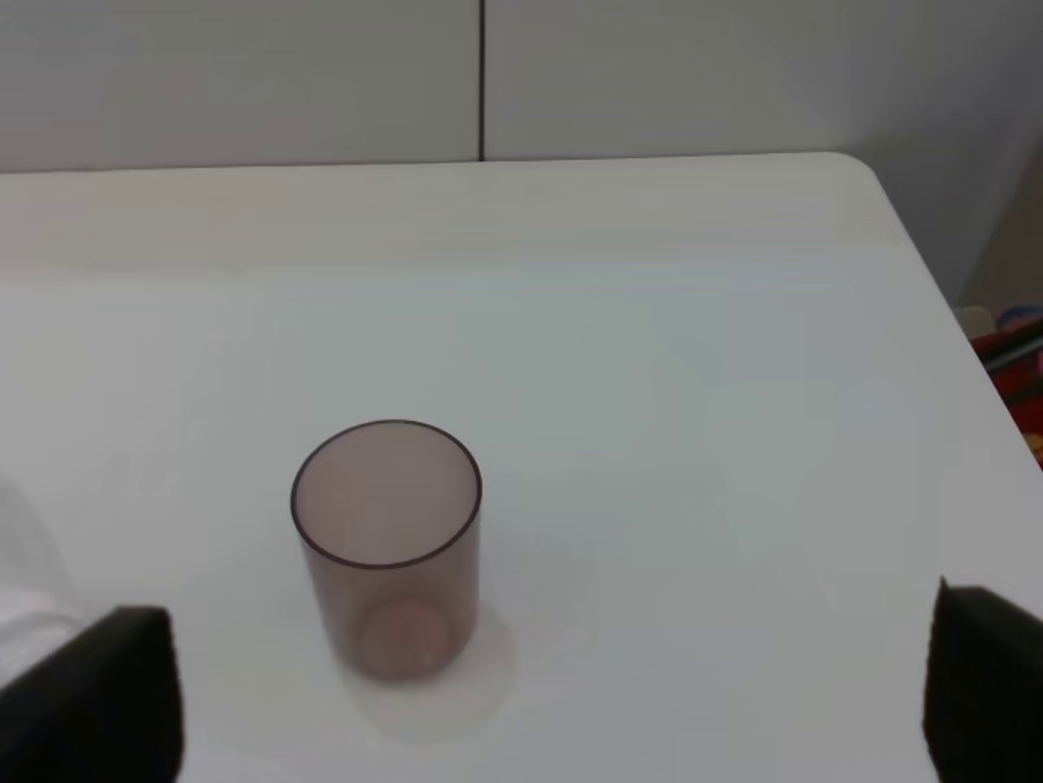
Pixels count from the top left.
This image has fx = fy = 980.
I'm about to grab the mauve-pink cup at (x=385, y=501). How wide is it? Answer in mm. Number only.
64
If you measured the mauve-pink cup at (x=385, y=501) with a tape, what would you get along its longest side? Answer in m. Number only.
0.107
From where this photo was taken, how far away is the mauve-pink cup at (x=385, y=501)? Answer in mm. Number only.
398
